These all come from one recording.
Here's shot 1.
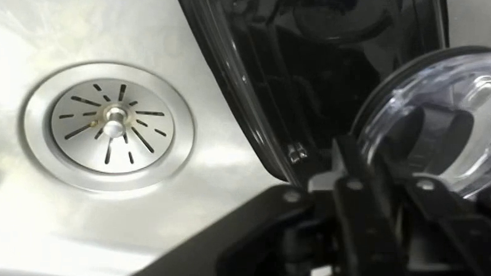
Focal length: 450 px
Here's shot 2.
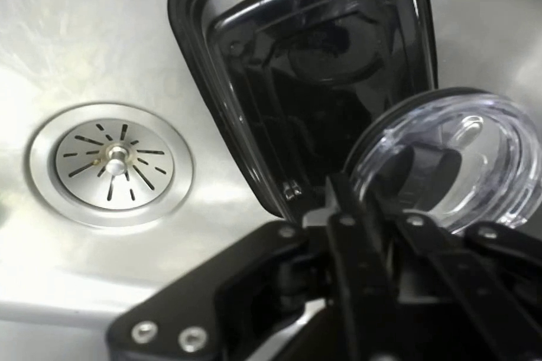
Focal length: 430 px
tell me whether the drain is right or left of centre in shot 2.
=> left
